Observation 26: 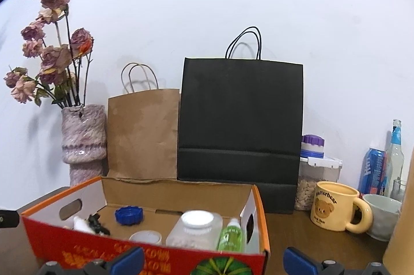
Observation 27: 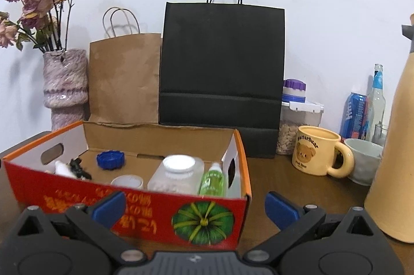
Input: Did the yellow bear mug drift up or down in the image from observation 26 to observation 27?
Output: up
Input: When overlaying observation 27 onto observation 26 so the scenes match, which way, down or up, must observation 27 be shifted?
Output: down
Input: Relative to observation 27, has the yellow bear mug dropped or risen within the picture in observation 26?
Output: dropped
